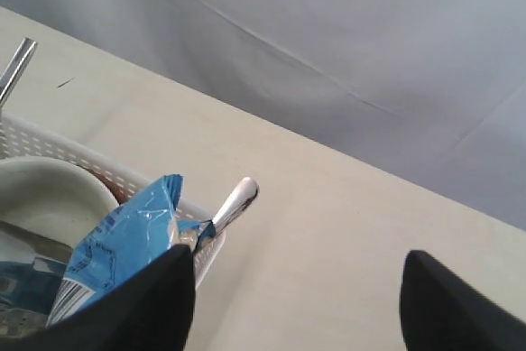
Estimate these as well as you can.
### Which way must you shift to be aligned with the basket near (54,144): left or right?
Should be left.

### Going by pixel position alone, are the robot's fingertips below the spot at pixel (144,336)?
No.

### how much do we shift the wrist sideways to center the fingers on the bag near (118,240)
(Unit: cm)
8.5 cm left, roughly.

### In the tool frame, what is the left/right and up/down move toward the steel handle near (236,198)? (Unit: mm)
It's 36 mm left and 58 mm down.

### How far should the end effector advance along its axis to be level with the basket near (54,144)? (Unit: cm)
21.8 cm or so.

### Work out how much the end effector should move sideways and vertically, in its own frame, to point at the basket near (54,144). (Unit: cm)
Go 17.2 cm left and 2.7 cm down.

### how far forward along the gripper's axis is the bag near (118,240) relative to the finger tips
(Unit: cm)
9.7 cm.

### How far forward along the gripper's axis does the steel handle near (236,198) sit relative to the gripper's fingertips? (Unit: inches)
About 7.4 in.

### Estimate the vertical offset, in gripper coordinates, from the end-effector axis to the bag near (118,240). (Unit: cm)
You'd move 3.9 cm down.

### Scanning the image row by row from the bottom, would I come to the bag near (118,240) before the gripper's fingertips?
No.

